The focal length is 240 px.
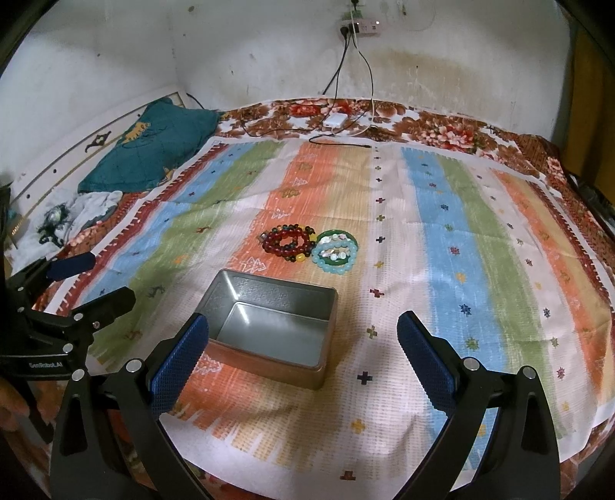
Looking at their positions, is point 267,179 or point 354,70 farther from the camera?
point 354,70

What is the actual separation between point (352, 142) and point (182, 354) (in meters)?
0.762

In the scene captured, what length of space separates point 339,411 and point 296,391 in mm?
52

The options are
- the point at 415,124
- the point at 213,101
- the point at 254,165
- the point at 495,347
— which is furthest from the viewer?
the point at 213,101

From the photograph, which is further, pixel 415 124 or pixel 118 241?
pixel 415 124

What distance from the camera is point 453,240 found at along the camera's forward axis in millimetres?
369

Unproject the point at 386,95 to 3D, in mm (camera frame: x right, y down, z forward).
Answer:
(358, -701, 849)

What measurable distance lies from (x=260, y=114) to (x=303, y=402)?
1.088 meters

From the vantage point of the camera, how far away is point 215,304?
0.861 ft

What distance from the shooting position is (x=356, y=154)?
0.636 meters

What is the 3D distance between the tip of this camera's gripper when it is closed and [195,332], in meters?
0.062

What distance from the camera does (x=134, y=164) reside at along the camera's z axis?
1.949ft

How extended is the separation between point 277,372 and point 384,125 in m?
0.896

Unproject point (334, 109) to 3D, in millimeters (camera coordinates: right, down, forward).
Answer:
(122, -630, 901)

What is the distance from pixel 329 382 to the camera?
0.742 feet

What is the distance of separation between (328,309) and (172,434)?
220 millimetres

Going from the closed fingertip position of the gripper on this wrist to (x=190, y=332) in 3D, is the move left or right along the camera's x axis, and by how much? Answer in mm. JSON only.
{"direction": "left", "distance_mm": 51}

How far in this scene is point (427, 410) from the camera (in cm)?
18.7

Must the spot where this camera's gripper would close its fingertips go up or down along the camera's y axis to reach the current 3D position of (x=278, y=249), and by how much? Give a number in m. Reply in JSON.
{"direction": "up", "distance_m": 0.041}

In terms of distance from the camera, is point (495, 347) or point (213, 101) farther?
point (213, 101)

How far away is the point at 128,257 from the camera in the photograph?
0.390 m

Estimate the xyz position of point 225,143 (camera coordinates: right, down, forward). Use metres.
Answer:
(-0.311, -0.414, 0.798)

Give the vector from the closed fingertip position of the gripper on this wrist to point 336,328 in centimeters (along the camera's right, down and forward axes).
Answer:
(3.6, 5.7, 14.9)

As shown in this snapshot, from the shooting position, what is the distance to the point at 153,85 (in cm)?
78.5

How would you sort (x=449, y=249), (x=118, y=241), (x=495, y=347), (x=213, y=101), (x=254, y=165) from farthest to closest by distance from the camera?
(x=213, y=101) → (x=254, y=165) → (x=118, y=241) → (x=449, y=249) → (x=495, y=347)

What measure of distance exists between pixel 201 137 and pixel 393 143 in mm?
720

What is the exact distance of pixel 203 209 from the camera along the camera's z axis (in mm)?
469
